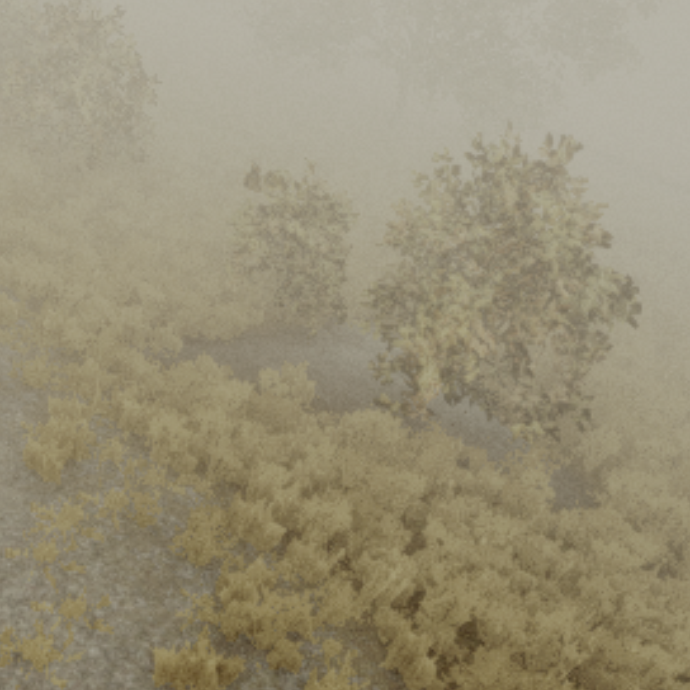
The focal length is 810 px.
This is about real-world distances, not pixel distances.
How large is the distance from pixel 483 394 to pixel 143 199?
25.8 ft

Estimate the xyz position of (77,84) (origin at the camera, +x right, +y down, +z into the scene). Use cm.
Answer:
(-499, -460, 1586)

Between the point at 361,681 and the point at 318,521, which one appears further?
the point at 318,521

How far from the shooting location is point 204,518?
7014mm

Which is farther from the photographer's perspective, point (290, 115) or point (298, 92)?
point (298, 92)

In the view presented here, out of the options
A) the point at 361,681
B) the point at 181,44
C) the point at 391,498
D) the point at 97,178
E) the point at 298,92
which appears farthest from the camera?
the point at 181,44

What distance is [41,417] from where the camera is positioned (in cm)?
848

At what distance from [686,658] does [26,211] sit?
11799 mm

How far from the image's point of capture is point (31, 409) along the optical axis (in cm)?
856

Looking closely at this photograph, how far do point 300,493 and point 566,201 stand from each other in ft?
16.6

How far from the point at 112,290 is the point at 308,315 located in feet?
9.85

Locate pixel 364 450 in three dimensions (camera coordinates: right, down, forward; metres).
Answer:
(0.22, 1.37, 10.20)

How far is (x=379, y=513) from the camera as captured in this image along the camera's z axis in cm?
821

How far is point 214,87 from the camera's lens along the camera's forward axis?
31.6 meters

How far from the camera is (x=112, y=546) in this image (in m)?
6.91

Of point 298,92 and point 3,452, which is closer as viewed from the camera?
point 3,452

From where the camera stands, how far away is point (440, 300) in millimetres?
10576

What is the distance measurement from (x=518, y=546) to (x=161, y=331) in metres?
5.63

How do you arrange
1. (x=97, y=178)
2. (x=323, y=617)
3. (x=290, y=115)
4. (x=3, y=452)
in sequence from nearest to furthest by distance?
(x=323, y=617) < (x=3, y=452) < (x=97, y=178) < (x=290, y=115)

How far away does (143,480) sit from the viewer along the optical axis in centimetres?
801

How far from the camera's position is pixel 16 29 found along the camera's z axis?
1799cm

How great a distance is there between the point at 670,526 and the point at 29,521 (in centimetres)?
788
